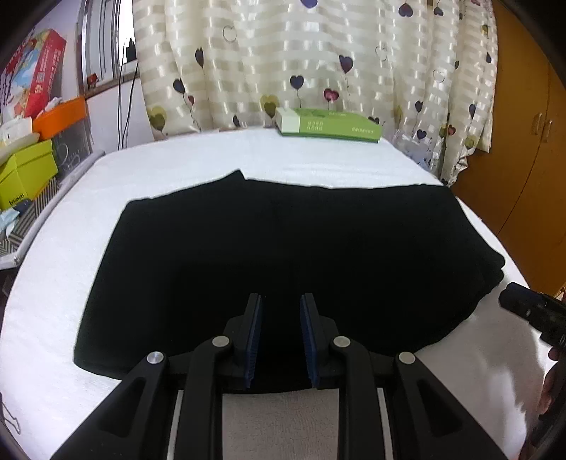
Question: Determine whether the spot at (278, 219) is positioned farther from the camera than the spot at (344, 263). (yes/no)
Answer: yes

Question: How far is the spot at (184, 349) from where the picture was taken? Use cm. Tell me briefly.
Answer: The depth is 12.1 cm.

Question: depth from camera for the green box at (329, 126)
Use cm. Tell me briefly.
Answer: Around 41.3 cm.

